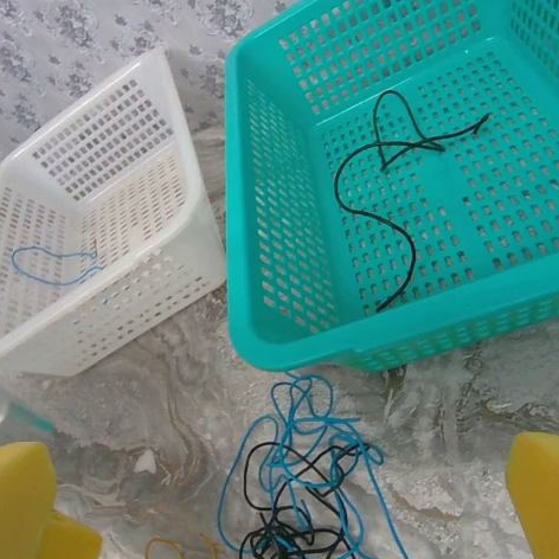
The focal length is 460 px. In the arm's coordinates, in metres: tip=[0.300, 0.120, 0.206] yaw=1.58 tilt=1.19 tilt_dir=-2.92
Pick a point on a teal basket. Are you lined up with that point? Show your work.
Teal basket: at (527, 222)
Where the gripper would land if lowered straight down: below the picture
Offset right in the picture: about 0.092 m
Offset up in the picture: about 0.190 m
Picture right, in the arm's axes = (cos(yaw), sin(yaw)) = (cos(1.58), sin(1.58)) = (-0.009, 1.000)
Picture up, in the arm's axes = (-sin(yaw), cos(yaw)) = (-1.000, -0.009)
Move = offset right * picture right + offset up * picture up = 0.092 * (-0.009, 1.000) + 0.190 * (-1.000, -0.009) = (-0.191, 0.090) m
Target = tip + move = (0.300, 0.120) + (-0.191, 0.090) = (0.109, 0.210) m
Length of the move = sqrt((-0.191)^2 + 0.090^2) = 0.211 m
Lined up (within 0.02 m)? 0.211 >= 0.02, so no
